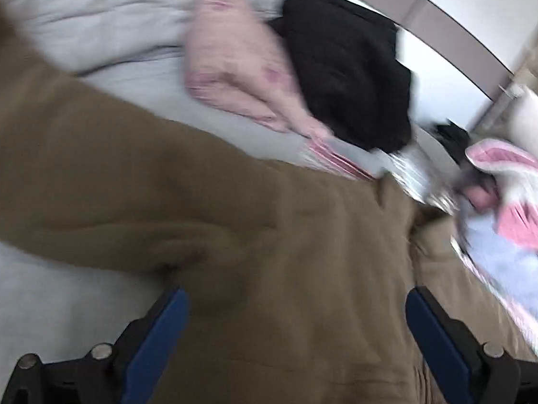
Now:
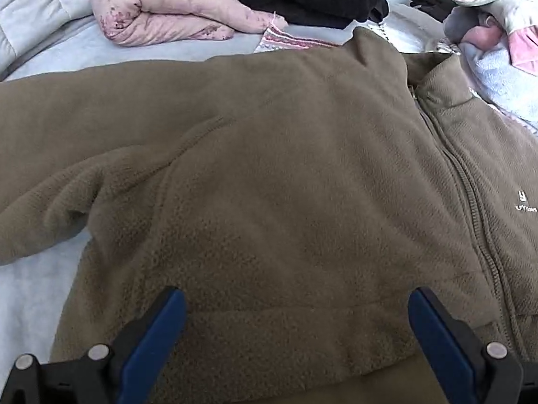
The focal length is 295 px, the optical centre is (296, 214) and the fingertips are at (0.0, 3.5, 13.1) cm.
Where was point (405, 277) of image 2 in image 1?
[366, 374]
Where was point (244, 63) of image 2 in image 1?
[298, 179]
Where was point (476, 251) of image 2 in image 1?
[415, 370]
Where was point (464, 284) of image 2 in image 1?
[400, 389]
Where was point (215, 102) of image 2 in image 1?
[269, 206]
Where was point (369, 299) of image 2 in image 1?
[343, 382]
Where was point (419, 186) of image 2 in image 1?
[389, 316]
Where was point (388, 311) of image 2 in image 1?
[350, 392]
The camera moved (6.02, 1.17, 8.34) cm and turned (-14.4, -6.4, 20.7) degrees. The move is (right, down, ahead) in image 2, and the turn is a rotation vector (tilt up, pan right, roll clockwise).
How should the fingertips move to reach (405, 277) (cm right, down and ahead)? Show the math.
In image 1: (366, 374)
Lens distortion: too large to triangulate
Estimated depth ≈ 15.7 cm
Right of the camera ≈ 6.2 cm
Down from the camera ≈ 3.6 cm
From the fingertips = (right, down, depth) - fingertips = (6.2, 3.6, 15.7) - (0.0, 3.5, 13.1) = (6.2, 0.1, 2.6) cm
If I closed now, would that point be between the fingertips? no
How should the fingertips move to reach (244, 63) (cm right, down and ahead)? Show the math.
In image 1: (298, 179)
Lens distortion: too large to triangulate
Estimated depth ≈ 24.3 cm
Right of the camera ≈ -4.8 cm
Down from the camera ≈ -13.8 cm
From the fingertips = (right, down, depth) - fingertips = (-4.8, -13.8, 24.3) - (0.0, 3.5, 13.1) = (-4.8, -17.3, 11.2) cm
If I closed now, would that point be between the fingertips? no
